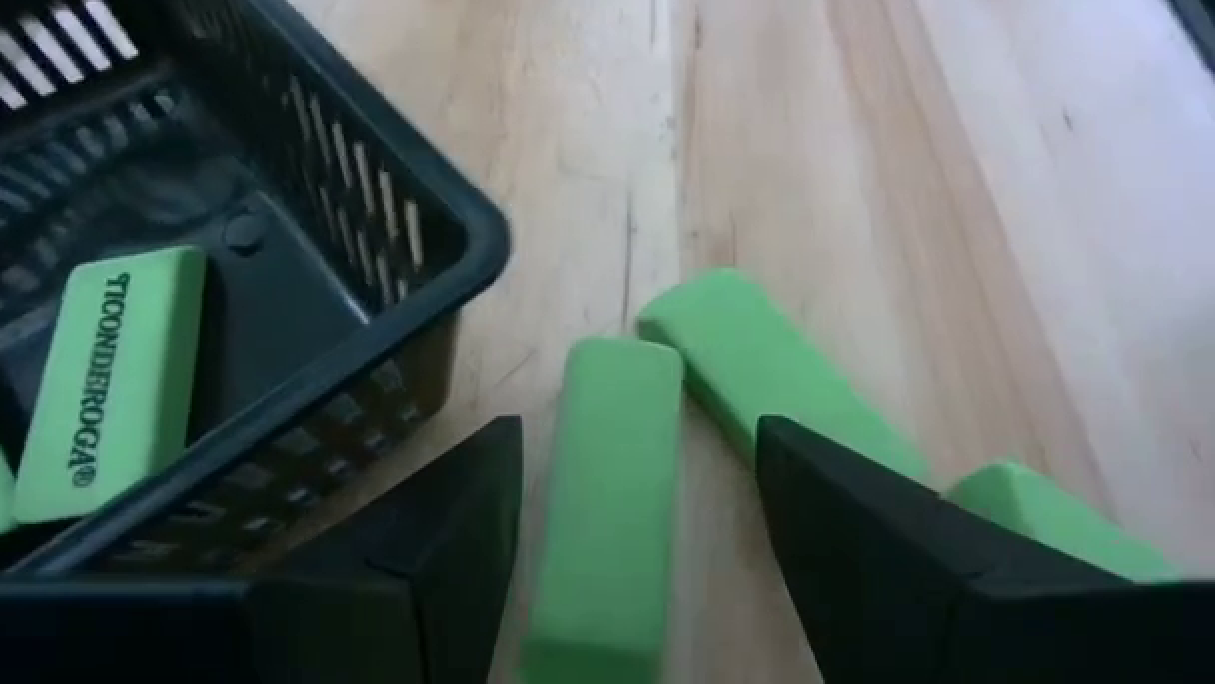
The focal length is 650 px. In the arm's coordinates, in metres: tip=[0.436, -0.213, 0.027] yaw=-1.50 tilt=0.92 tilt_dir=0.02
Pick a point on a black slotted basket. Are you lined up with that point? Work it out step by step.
Black slotted basket: pixel (160, 121)
Where the gripper would land if it went straight down: (640, 442)
Error right in the picture ~ -0.113 m
Error up in the picture ~ 0.086 m
Picture right, in the arm's axes = (cos(yaw), sin(yaw)) = (cos(-1.50), sin(-1.50)) = (0.071, -0.997)
Picture up, in the arm's axes = (-sin(yaw), cos(yaw)) = (0.997, 0.071)
Move = error right * picture right + error up * picture up = -0.113 * (0.071, -0.997) + 0.086 * (0.997, 0.071) = (0.078, 0.119) m
New position = tip + move = (0.436, -0.213) + (0.078, 0.119) = (0.514, -0.094) m
Distance to move = sqrt(0.078**2 + 0.119**2) = 0.142 m
Lined up (within 0.02 m)? 0.142 >= 0.02, so no
